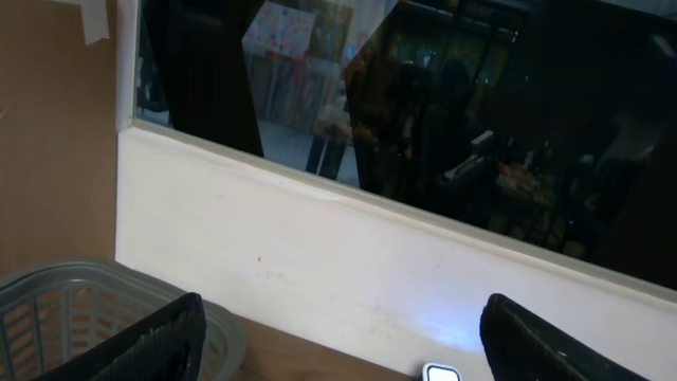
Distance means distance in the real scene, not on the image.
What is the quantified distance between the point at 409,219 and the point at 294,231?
0.235m

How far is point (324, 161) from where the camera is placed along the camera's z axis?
2.274ft

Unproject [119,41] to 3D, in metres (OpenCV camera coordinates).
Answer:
(-0.412, -0.278, 0.633)

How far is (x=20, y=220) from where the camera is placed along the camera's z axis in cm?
53.9

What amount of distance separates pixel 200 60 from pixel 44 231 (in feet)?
1.343

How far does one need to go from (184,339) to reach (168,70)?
2.378 ft

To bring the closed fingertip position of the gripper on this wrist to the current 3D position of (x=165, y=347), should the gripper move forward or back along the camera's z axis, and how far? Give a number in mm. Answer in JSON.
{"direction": "back", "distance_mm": 20}

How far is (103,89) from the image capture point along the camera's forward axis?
627mm

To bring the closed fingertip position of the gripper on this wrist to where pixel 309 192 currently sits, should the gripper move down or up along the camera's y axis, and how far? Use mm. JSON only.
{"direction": "up", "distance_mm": 32}

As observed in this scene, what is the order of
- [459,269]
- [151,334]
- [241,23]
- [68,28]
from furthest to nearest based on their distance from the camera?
1. [459,269]
2. [241,23]
3. [68,28]
4. [151,334]

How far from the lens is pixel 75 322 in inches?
19.04

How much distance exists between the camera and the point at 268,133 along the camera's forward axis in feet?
2.271

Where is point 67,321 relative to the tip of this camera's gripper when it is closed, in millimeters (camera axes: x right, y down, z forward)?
(-383, 149, 382)

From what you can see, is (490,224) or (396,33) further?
(490,224)

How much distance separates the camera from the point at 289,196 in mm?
688

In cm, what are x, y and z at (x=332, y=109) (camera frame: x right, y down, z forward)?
(-1.5, -15.6, 65.7)

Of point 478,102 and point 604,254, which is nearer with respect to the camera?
point 478,102

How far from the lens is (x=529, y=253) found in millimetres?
658

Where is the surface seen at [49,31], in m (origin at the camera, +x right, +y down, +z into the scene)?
(-0.429, -0.235, 0.500)

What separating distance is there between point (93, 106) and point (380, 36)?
531 millimetres

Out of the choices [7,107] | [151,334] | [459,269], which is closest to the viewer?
[151,334]

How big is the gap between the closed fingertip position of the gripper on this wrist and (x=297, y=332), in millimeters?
771

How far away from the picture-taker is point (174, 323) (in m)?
0.079

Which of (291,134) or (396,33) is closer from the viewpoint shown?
(396,33)

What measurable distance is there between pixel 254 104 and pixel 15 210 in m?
0.417

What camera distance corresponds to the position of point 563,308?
0.668 metres

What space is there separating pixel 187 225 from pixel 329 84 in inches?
16.93
